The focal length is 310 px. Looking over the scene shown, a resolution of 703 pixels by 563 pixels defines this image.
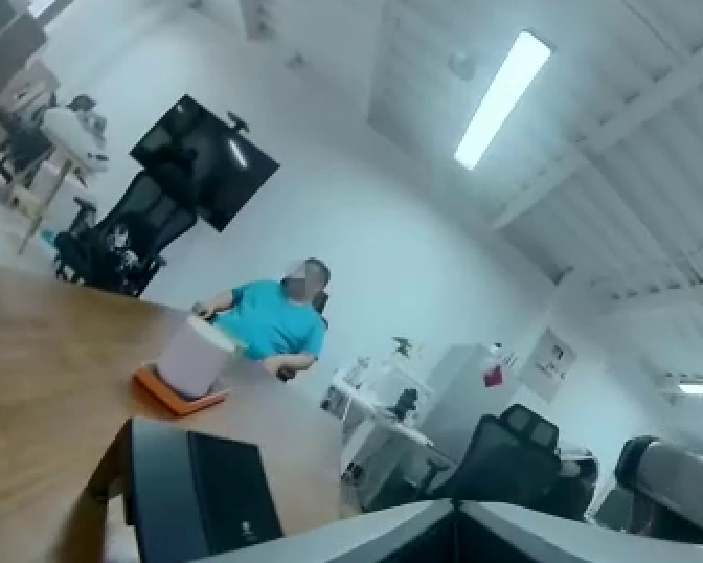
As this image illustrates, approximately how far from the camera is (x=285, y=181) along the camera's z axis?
3303 mm

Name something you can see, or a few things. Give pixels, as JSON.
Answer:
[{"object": "dark box", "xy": [195, 492]}]

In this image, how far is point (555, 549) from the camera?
44mm

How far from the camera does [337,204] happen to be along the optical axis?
10.787 feet

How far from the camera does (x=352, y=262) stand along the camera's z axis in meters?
3.175

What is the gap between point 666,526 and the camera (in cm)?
5.9

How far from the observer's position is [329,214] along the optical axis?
10.688 ft

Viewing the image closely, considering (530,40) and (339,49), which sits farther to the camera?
(339,49)

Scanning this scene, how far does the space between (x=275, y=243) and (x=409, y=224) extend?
131.7cm

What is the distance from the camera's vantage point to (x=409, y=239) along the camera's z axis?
10.601ft

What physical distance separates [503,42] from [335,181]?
2.057 metres

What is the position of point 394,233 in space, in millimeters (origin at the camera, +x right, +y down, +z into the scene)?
(418, -494, 3243)

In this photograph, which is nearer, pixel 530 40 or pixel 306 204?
pixel 530 40

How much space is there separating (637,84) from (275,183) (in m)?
3.071

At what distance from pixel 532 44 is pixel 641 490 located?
2175 millimetres

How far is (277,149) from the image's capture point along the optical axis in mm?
3372

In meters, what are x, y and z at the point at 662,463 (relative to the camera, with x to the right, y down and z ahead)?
(0.118, 0.072, 0.070)
